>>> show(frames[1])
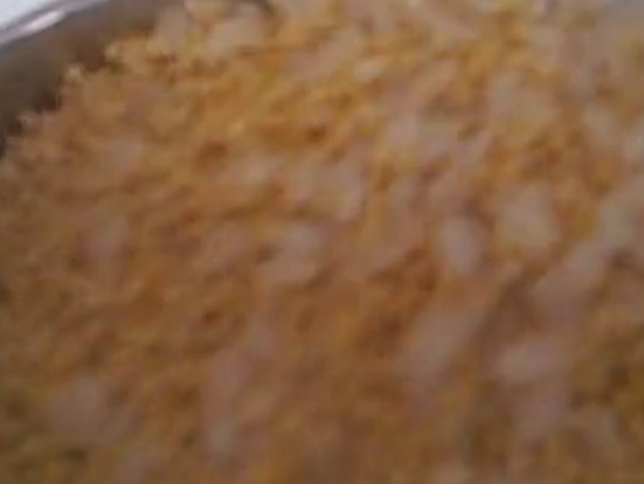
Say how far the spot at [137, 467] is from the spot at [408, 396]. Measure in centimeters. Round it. 2 cm
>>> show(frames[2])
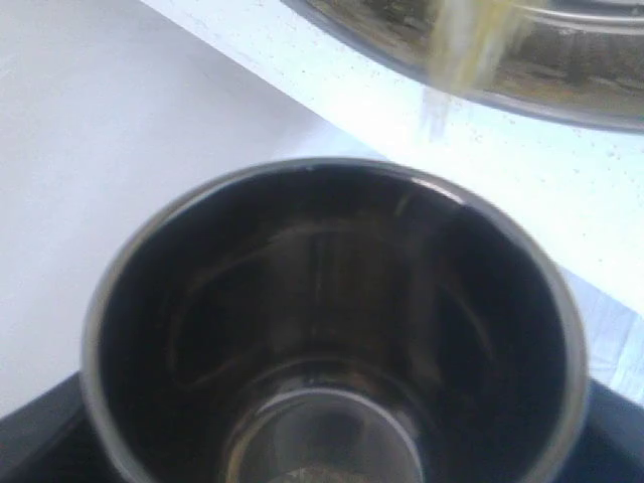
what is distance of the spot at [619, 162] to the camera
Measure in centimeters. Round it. 28 cm
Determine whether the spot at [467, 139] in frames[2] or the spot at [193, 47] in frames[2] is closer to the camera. the spot at [467, 139] in frames[2]
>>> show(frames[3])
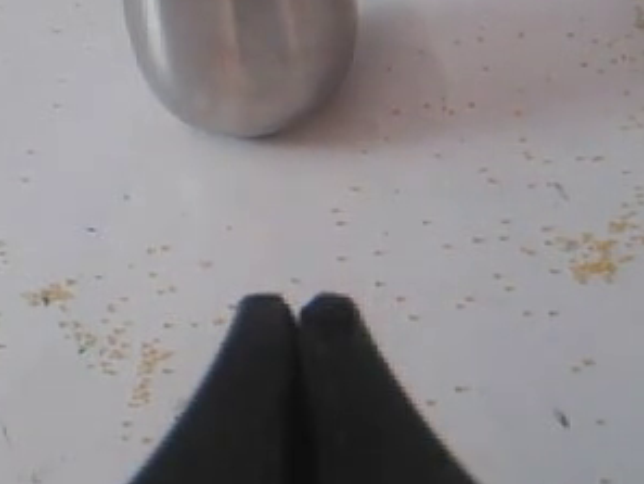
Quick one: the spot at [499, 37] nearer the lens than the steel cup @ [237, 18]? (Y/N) N
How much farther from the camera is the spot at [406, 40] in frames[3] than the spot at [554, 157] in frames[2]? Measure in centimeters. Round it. 6 cm
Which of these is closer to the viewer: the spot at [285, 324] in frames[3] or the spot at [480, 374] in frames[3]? the spot at [285, 324] in frames[3]
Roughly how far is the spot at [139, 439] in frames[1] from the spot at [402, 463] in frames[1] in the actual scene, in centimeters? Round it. 2 cm
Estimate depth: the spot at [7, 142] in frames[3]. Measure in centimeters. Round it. 36 cm
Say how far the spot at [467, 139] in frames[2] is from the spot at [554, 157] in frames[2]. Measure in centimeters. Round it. 6 cm
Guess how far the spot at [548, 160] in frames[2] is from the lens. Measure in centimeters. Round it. 32 cm
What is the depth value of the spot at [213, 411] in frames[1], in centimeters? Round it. 8 cm
